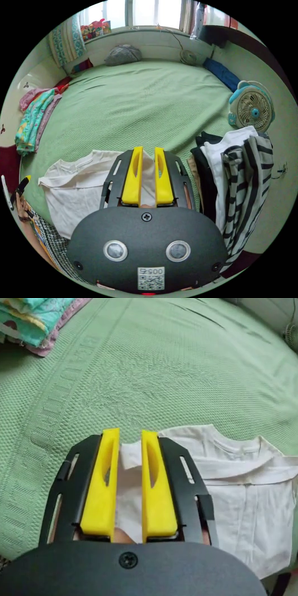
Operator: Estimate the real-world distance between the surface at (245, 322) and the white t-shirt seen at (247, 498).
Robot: approx. 0.986 m
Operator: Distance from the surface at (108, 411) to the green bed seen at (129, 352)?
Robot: approx. 0.170 m
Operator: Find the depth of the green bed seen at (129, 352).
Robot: approx. 0.337 m
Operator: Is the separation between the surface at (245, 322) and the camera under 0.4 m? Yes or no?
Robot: no
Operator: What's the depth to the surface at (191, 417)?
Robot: approx. 0.319 m
